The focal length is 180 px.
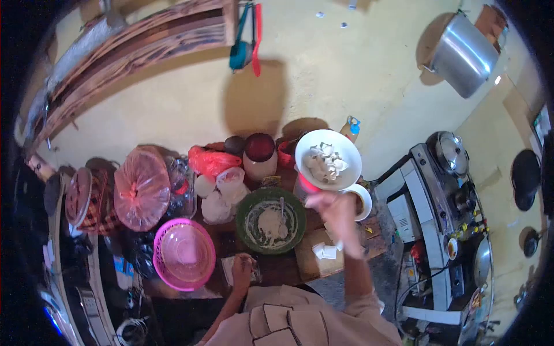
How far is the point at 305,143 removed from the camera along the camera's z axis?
498 mm

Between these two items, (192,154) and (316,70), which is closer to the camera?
(316,70)

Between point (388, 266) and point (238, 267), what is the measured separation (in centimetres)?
163.1

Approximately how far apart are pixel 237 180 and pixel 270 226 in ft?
0.709

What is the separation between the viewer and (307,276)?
0.583 meters

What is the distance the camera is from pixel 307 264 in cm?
59.3

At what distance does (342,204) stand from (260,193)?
0.415 meters

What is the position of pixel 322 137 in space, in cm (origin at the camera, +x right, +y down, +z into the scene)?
(11.5, -10.9, 52.3)

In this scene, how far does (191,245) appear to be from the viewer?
1.856ft

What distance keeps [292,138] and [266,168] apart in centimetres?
18.7

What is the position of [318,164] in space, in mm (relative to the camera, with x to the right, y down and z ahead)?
(97, -29, 502)

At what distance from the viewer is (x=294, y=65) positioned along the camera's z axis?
448 millimetres

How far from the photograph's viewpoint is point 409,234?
1.267 meters

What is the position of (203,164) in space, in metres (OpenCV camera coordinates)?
(-0.281, -0.035, 0.576)

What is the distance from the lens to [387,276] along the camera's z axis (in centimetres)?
133.7

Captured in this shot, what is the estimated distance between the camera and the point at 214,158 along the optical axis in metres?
0.580

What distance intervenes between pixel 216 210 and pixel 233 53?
1.579 feet

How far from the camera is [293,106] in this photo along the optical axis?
1.996 feet

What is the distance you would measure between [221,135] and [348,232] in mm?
565
